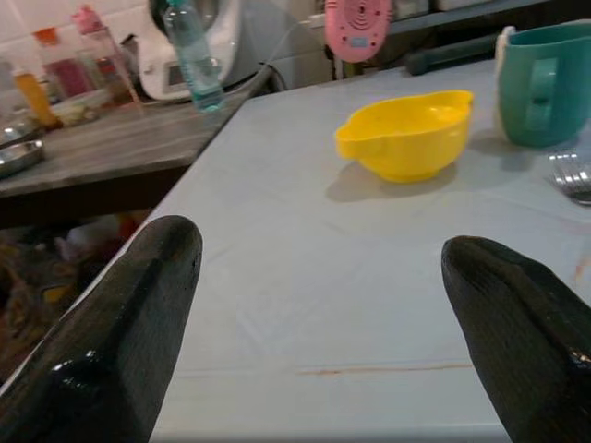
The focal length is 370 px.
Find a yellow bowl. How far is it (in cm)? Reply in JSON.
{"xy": [406, 138], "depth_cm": 29.0}
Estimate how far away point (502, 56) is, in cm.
32.0
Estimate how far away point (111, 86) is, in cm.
105.3
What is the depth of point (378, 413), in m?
0.162
